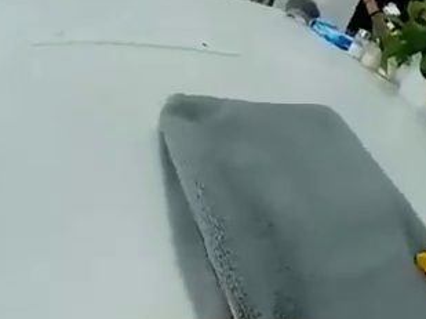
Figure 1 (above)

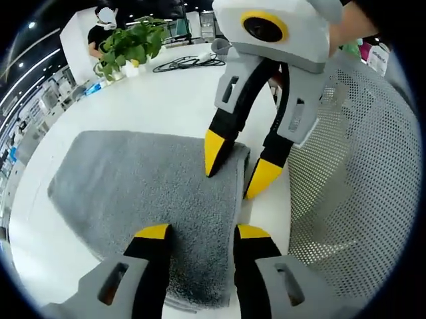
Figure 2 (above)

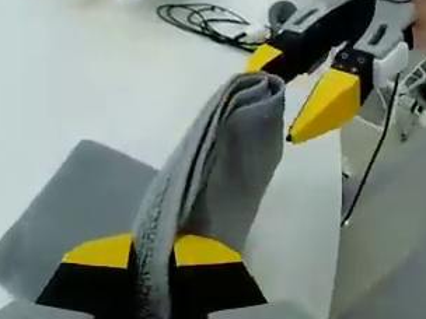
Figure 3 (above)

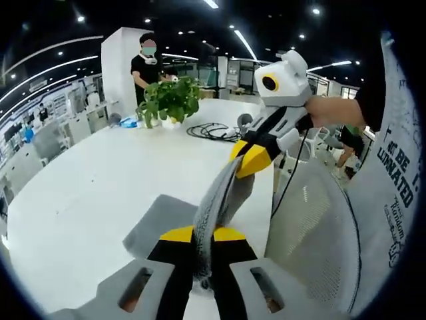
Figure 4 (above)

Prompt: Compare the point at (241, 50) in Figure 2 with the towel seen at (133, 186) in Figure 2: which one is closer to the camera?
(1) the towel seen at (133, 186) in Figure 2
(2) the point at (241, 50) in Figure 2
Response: (2)

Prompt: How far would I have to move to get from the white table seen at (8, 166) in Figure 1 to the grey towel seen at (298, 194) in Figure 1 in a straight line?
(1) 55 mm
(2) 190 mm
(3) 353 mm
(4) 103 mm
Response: (2)

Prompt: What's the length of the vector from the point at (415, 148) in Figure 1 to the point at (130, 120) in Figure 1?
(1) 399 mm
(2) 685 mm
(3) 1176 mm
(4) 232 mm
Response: (1)

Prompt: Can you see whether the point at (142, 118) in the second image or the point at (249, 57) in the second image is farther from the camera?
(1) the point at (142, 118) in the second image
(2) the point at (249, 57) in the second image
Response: (1)

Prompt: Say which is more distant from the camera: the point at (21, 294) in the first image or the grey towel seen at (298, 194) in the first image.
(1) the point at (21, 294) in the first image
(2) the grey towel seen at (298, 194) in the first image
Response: (2)

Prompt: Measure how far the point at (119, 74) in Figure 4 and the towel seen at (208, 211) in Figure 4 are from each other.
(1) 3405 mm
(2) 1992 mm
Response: (1)

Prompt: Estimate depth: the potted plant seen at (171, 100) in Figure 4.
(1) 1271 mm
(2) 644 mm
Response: (2)

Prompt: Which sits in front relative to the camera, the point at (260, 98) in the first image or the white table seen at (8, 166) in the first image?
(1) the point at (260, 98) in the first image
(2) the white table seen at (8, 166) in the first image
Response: (2)

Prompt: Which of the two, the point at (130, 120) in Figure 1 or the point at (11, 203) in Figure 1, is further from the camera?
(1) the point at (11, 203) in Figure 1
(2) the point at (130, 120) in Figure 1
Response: (2)

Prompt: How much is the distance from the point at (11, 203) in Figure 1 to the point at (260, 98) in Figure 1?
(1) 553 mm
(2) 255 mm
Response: (2)

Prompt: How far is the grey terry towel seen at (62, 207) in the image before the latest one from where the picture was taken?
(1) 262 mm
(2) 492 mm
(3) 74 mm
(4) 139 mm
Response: (1)

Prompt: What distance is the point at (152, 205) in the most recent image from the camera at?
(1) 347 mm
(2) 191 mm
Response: (1)

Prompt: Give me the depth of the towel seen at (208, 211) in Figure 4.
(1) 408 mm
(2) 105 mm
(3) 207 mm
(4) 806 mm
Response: (2)

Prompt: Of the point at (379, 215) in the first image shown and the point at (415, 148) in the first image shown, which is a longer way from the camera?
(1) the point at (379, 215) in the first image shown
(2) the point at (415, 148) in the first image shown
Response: (2)

